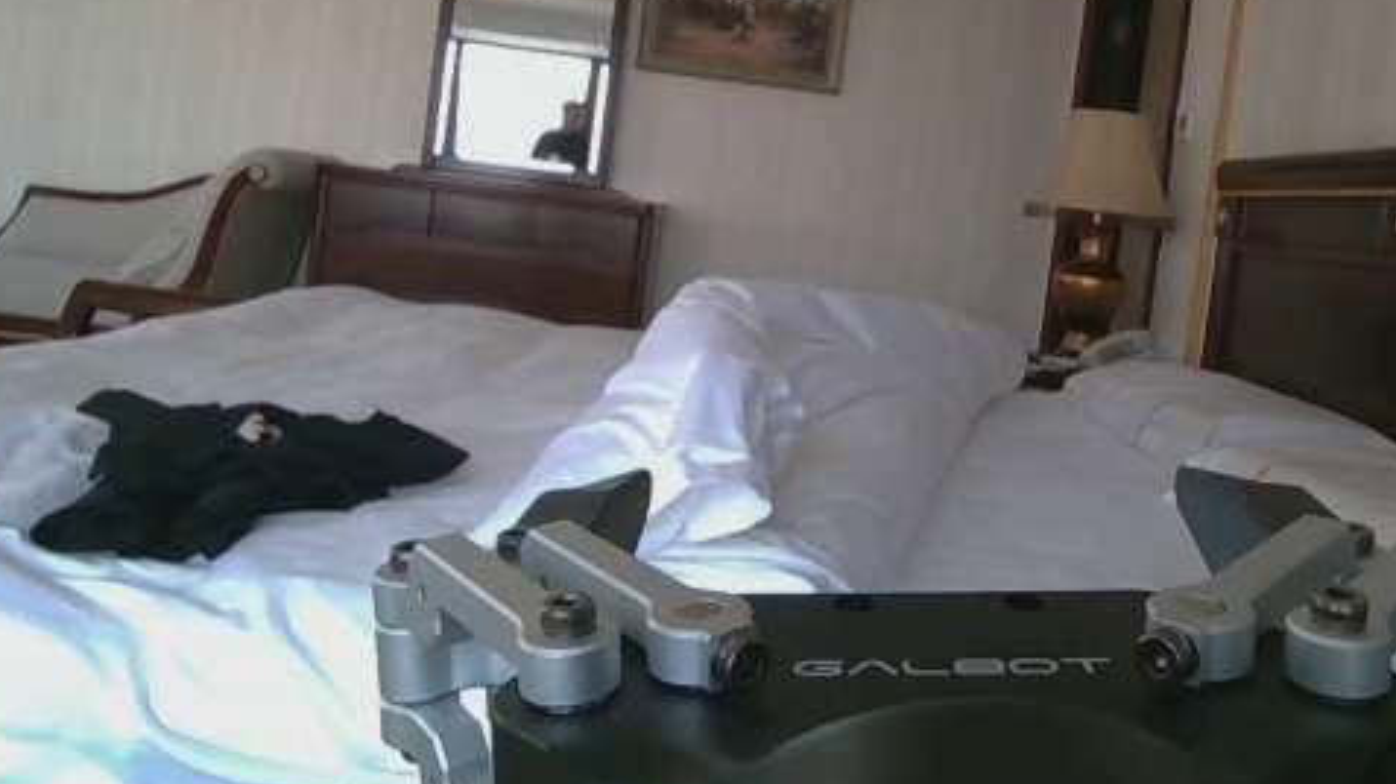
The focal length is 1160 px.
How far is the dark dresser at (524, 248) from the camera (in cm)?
390.2
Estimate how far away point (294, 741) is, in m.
0.832
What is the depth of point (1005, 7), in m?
4.541
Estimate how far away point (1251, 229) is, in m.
2.709
